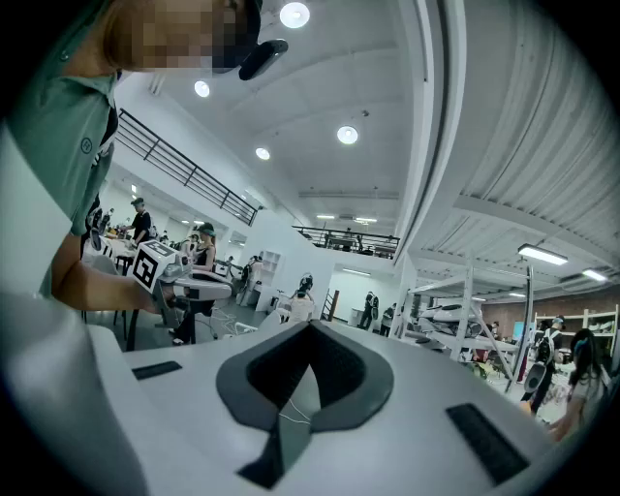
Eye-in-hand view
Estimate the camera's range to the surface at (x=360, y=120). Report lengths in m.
3.06 m
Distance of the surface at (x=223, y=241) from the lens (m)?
5.03 m
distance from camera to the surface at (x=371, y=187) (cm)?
540 cm
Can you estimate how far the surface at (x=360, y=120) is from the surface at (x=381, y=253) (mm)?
4348 mm
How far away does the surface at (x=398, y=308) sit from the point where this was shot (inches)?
91 in
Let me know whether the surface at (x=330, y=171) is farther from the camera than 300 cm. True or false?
True
